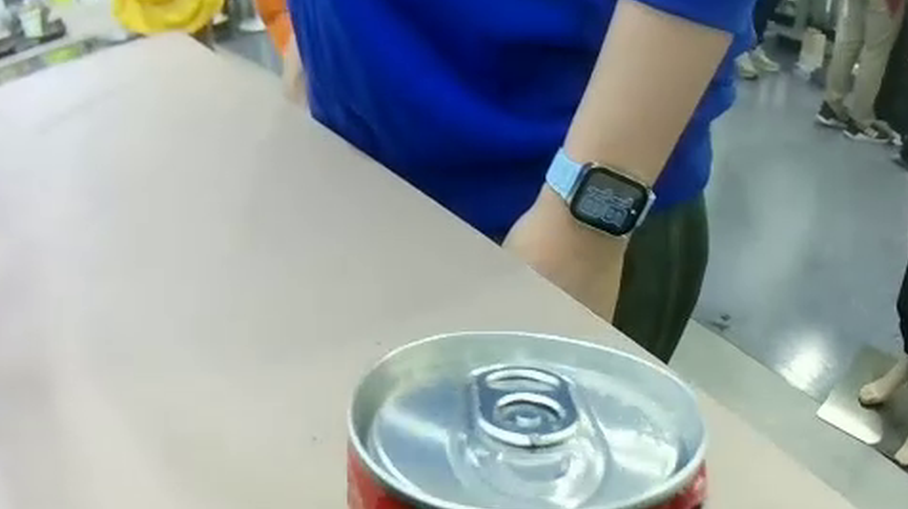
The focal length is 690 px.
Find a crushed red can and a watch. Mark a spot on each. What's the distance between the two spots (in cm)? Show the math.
Crushed red can: pixel (531, 477), depth ≈ 10.1 cm
Watch: pixel (607, 201), depth ≈ 37.0 cm
Offset in the image plane ≈ 11.4 cm
Depth offset = 37.0 - 10.1 = 26.9 cm
Total distance = √(offset in the image plane² + depth offset²) = √(11.4² + 26.9²) = 29.2 cm
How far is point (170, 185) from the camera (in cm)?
46.1
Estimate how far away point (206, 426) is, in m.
0.27
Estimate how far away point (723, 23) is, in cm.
33.3
